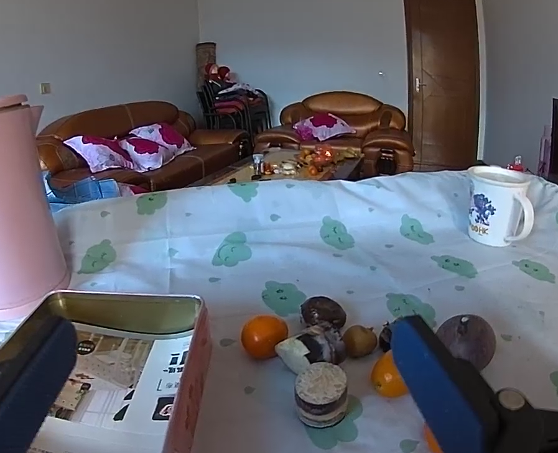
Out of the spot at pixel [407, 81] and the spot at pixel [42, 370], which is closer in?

spot at pixel [42, 370]

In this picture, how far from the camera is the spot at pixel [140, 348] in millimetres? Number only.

299

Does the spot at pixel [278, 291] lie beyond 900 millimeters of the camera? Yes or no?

no

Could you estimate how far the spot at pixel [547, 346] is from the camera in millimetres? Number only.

275

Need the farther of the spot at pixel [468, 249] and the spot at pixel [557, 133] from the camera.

spot at pixel [557, 133]

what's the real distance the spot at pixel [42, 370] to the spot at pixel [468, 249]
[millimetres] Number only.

511

